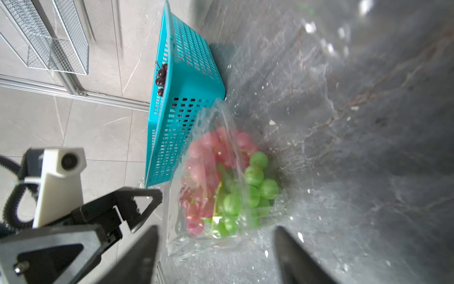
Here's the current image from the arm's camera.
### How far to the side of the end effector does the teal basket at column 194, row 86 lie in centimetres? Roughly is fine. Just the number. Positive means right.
-4

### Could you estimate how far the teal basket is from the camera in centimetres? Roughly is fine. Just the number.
23

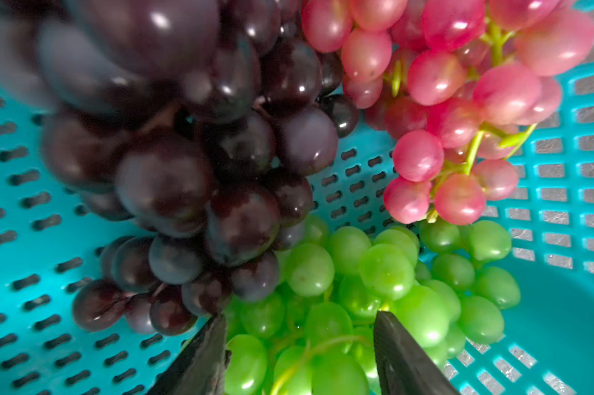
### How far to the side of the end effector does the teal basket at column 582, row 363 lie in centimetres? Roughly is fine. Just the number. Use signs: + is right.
11

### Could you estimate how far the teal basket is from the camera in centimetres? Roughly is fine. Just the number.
11

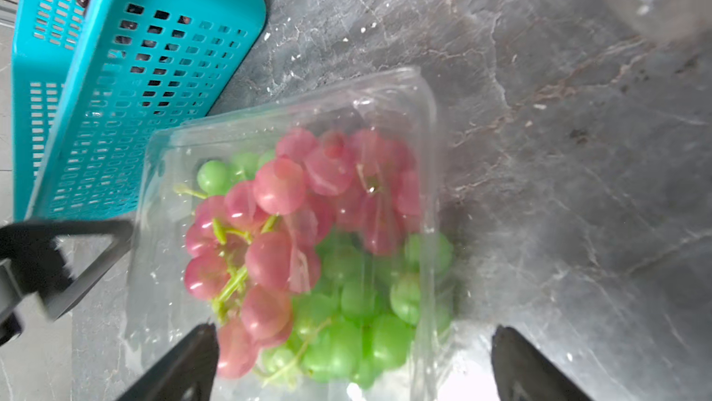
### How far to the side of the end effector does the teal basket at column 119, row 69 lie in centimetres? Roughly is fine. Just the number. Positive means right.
-14

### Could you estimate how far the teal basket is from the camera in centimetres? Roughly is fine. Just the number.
19

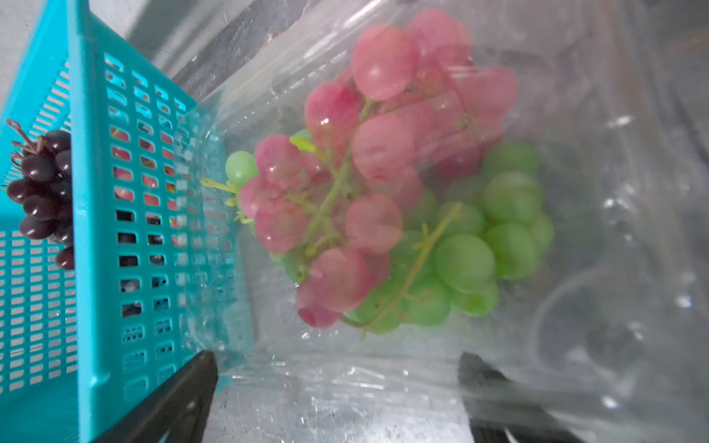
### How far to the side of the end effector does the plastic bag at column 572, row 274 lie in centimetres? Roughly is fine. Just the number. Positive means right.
10

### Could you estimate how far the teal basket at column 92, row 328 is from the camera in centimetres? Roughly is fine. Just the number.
9

